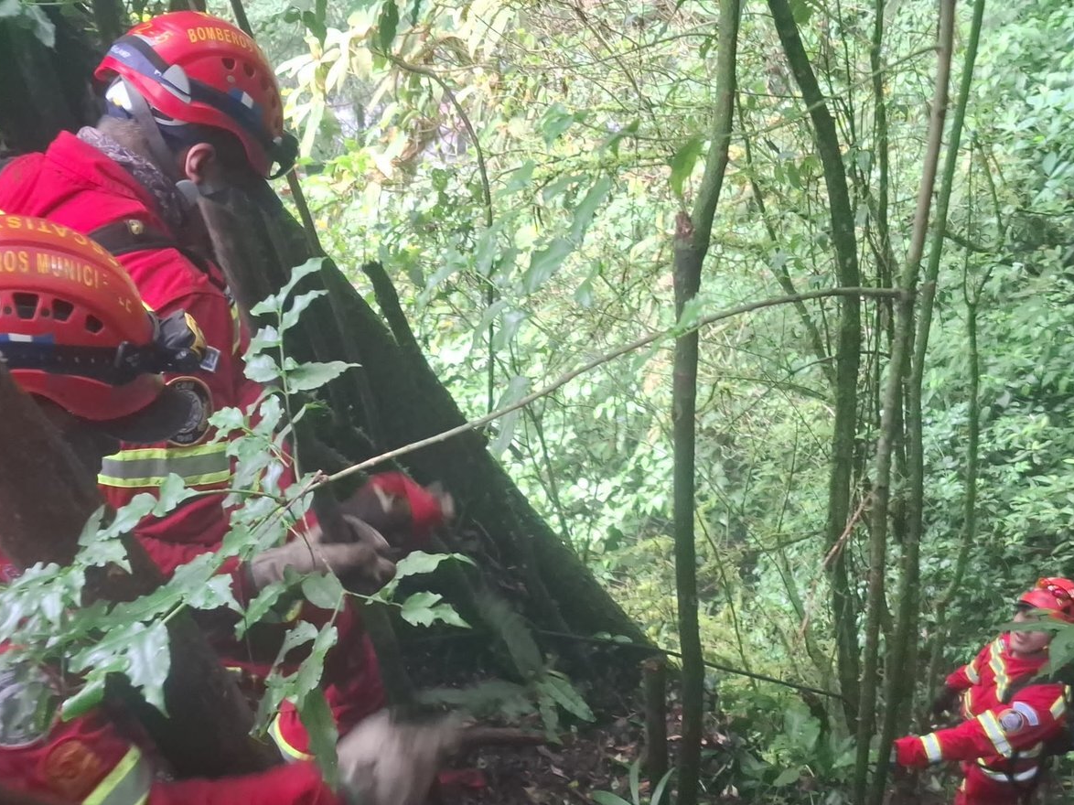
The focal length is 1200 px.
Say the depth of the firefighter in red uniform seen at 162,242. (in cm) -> 155.9
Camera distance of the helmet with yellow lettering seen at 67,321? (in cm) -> 119.6
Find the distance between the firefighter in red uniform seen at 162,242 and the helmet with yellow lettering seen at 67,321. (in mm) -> 400
